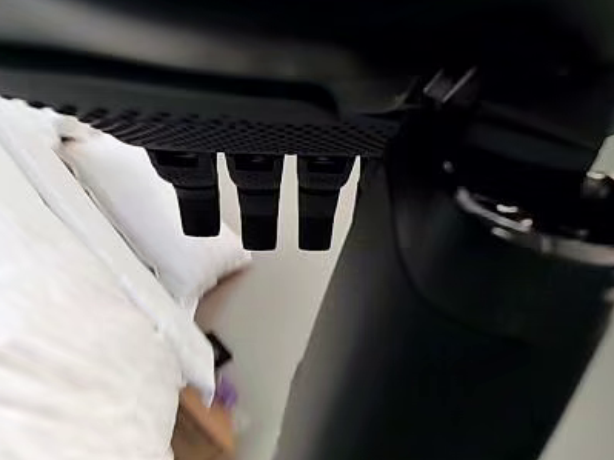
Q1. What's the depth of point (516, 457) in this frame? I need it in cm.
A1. 7.4

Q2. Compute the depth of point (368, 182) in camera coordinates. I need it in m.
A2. 0.073

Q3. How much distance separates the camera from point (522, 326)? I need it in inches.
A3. 2.6

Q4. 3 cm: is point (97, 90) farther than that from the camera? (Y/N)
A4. Y.

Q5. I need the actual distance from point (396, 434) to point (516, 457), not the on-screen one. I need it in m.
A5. 0.019

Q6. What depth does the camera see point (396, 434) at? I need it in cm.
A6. 7.6

